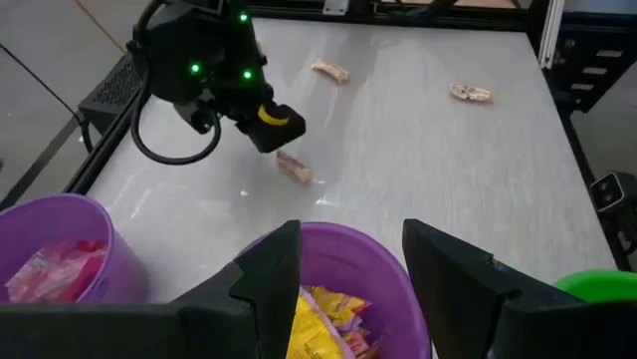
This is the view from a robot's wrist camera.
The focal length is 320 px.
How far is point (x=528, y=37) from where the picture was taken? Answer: 66.5cm.
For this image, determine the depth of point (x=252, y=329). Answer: 6.1cm.
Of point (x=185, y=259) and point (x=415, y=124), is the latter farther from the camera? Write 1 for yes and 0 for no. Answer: 1
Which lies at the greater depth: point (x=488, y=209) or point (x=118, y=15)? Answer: Point (x=118, y=15) is farther.
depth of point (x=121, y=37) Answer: Maybe 223.8cm.
